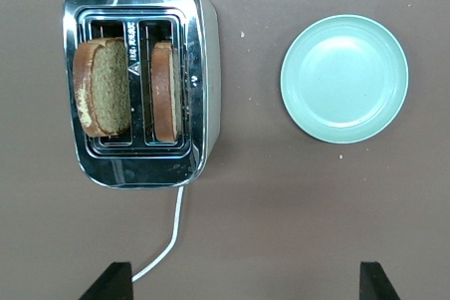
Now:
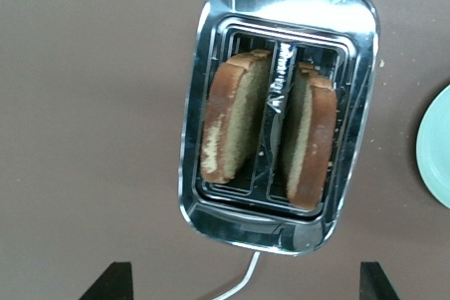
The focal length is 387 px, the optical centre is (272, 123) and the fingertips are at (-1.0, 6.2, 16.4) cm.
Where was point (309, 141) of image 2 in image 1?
[153, 86]
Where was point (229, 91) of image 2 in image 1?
[87, 60]
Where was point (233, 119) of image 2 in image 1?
[98, 83]
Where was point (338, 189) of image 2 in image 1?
[197, 125]
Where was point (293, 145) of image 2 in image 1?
[151, 96]
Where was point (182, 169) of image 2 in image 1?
[74, 134]
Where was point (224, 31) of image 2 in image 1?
[83, 21]
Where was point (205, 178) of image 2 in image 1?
[89, 134]
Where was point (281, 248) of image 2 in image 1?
[166, 182]
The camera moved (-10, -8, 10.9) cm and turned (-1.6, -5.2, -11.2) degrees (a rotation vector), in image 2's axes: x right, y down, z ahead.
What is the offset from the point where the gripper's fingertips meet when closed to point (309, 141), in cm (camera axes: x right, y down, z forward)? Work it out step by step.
Match in image 1: (153, 86)
Lens distortion: small
With the camera's turn undone = (153, 86) rotated by (1.6, 5.2, 11.2) degrees = (200, 57)
Shift in x = 200 − 309 = -109 px
Pixels from centre = 200 − 272 = -72 px
Depth = (focal length × move right − pixels from centre × move ahead) / shift = (387 × (-10) − (-72) × 10.9) / (-109) = (-3870 − (-784.8)) / (-109) = -3085.2 / (-109) = 28.3 cm
Right of the camera = (x − centre x) × depth / focal length = (309 − 272) × 28.3 / 387 = 2.7 cm
Down from the camera = (y − centre y) × depth / focal length = (141 − 123) × 28.3 / 387 = 1.3 cm
From the fingertips = (right, down, depth) − fingertips = (2.7, 1.3, 28.3) − (-1.0, 6.2, 16.4) = (3.7, -4.9, 11.9) cm
Between the fingers? no
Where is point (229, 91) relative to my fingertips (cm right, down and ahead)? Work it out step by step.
Match in image 1: (87, 60)
Lens distortion: small
With the camera's turn undone = (87, 60) rotated by (1.6, 5.2, 11.2) degrees = (143, 21)
Shift in x = 143 − 229 = -86 px
Pixels from centre = 143 − 272 = -129 px
Depth = (focal length × move right − pixels from centre × move ahead) / shift = (387 × (-10) − (-129) × 10.9) / (-86) = (-3870 − (-1406.1)) / (-86) = -2463.9 / (-86) = 28.7 cm
Right of the camera = (x − centre x) × depth / focal length = (229 − 272) × 28.7 / 387 = -3.2 cm
Down from the camera = (y − centre y) × depth / focal length = (91 − 123) × 28.7 / 387 = -2.4 cm
From the fingertips = (right, down, depth) − fingertips = (-3.2, -2.4, 28.7) − (-1.0, 6.2, 16.4) = (-2.2, -8.6, 12.3) cm
Between the fingers? no
